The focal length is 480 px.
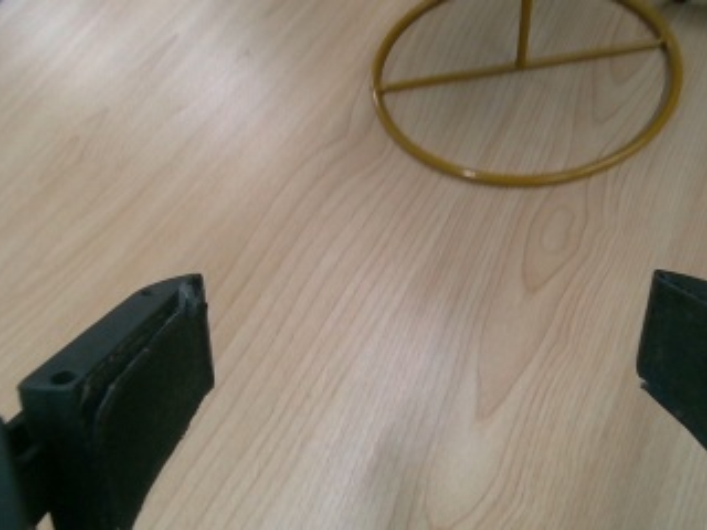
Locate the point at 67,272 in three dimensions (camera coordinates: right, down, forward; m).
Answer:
(-0.149, 0.004, 0.255)

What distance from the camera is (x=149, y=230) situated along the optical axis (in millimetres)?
256

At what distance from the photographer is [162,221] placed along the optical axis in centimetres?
25.6

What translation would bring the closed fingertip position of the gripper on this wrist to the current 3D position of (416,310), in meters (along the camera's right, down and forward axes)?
(0.012, 0.012, 0.090)

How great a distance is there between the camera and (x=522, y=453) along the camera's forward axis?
170 mm

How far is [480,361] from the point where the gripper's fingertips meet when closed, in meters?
0.088

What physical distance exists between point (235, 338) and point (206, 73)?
0.591 feet

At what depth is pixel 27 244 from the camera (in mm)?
270

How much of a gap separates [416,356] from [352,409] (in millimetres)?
33

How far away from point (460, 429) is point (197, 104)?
23.6cm

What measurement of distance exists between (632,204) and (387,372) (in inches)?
5.05

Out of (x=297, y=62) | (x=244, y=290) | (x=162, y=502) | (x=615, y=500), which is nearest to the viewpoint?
(x=615, y=500)

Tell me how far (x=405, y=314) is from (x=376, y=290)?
0.057ft

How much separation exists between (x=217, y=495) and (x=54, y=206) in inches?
7.62

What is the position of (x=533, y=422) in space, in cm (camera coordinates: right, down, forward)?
(6.6, 5.8, 17.3)

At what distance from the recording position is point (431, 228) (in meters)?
0.219

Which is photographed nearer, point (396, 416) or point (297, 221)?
point (396, 416)

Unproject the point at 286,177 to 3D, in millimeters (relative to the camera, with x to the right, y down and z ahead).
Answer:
(-35, -45, 252)

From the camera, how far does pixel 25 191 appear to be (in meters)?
0.291

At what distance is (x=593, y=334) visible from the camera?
18.2 centimetres

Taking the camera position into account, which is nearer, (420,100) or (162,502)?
(162,502)

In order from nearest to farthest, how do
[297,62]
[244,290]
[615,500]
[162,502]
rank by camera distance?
[615,500] < [162,502] < [244,290] < [297,62]

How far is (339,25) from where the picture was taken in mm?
298

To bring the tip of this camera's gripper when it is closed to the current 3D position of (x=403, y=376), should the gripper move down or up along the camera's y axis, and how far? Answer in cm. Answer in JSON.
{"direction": "down", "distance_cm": 3.7}

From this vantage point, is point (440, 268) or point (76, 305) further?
point (76, 305)

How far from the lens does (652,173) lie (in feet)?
0.678

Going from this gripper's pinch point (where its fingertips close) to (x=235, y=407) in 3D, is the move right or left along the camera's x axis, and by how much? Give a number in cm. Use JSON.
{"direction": "left", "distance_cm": 6.4}
